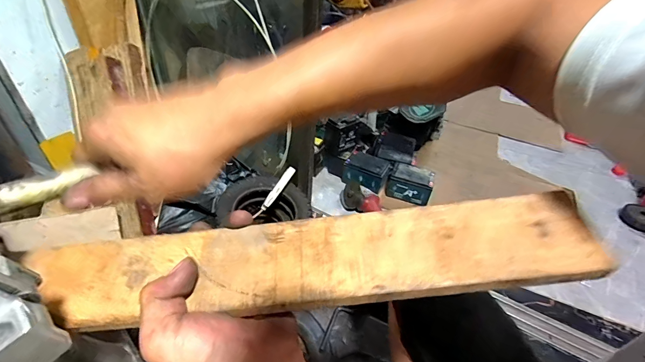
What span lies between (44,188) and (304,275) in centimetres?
19.7

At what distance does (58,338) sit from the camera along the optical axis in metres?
0.171

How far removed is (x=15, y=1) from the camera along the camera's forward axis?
0.811m

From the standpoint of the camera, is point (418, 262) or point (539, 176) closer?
point (418, 262)

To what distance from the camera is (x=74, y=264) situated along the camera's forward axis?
258mm

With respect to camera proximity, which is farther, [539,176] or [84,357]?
[539,176]

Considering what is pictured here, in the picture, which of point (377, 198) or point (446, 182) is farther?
point (446, 182)

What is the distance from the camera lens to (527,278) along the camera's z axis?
0.712ft

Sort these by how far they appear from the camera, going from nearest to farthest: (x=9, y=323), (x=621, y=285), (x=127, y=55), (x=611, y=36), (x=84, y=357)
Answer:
(x=9, y=323)
(x=611, y=36)
(x=84, y=357)
(x=127, y=55)
(x=621, y=285)

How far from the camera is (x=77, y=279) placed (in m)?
0.250

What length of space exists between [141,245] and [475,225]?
0.859 feet

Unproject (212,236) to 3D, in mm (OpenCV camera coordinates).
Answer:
(-89, 45, 265)

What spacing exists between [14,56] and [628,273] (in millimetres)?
1862

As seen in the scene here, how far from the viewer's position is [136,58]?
90.4 centimetres

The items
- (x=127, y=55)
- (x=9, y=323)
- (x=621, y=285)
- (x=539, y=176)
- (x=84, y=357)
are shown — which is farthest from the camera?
(x=539, y=176)

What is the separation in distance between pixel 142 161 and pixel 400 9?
221 mm

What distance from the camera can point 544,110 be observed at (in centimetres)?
25.6

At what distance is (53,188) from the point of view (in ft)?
0.780

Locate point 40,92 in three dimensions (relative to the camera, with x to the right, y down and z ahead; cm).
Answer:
(-78.2, -24.6, 90.9)

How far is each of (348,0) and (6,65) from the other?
1.735 metres

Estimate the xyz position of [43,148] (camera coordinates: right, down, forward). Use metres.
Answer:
(-0.821, -0.094, 0.964)

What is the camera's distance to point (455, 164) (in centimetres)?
141.1

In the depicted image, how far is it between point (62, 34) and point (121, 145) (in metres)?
0.977
